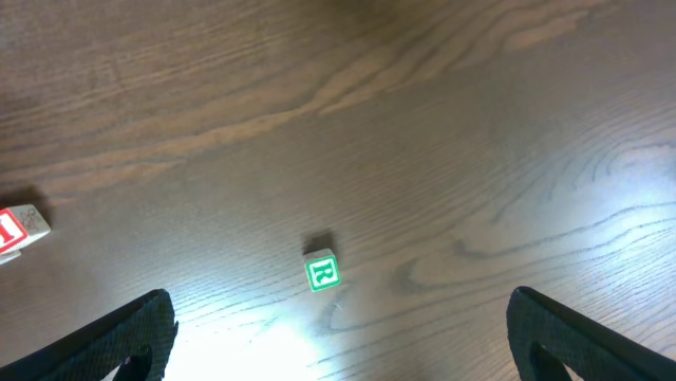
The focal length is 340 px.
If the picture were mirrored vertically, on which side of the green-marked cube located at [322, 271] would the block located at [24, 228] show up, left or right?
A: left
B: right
A
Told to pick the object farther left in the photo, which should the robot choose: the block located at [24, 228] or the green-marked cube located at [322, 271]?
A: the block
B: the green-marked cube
A
